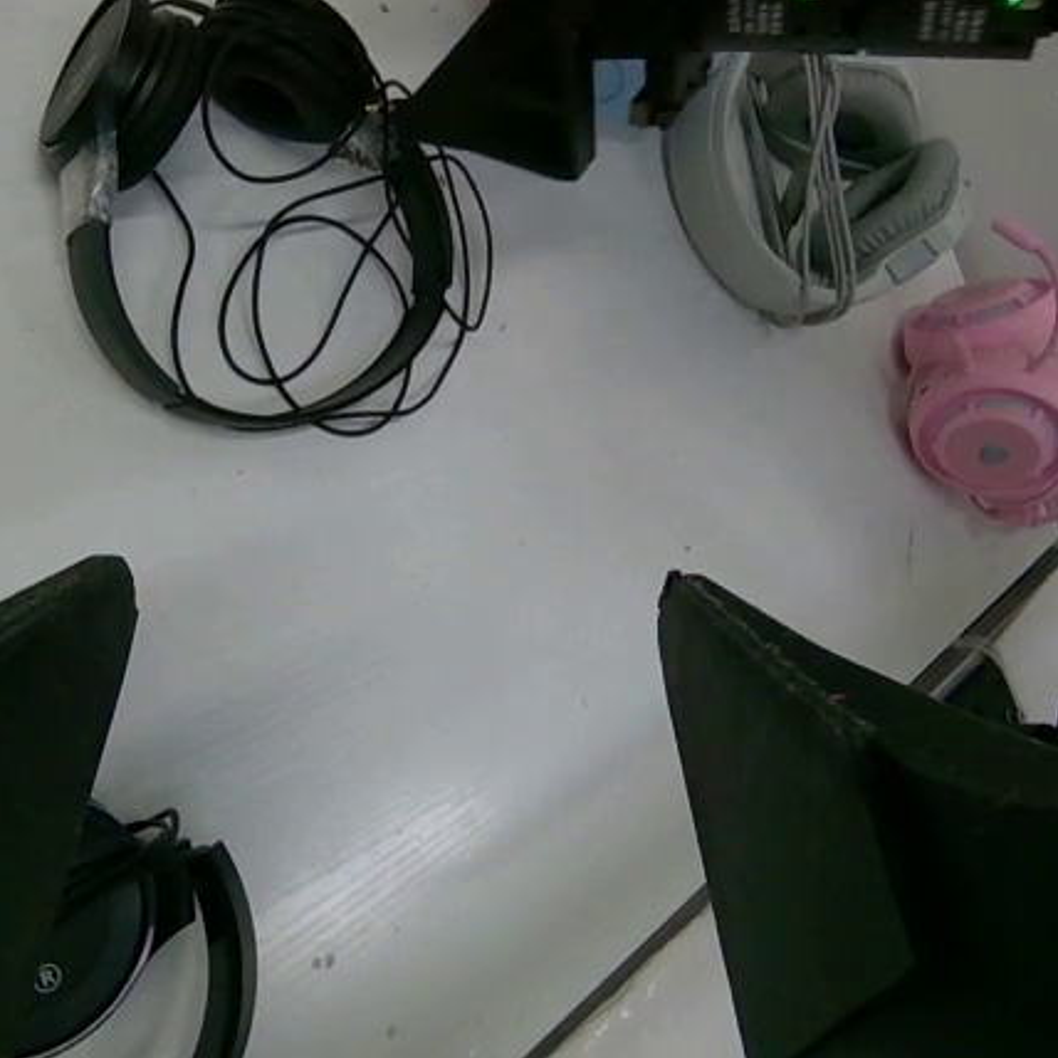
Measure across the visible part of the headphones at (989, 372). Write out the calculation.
Physical size ≈ 16.5 cm
Edge pixels: (974, 286), (1016, 525)
Size in pixels = √((1016 − 974)² + (525 − 286)²) = 243 px
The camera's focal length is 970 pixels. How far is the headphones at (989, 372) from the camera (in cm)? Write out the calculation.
Depth = focal length × physical size / size in pixels = 970 × 16.5 / 243 = 65.9 cm
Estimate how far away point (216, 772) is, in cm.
34.6
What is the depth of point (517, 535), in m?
0.451
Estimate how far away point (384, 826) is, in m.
0.379
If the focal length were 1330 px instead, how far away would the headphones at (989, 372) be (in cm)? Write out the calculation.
Depth = focal length × physical size / size in pixels = 1330 × 16.5 / 243 = 90.3 cm
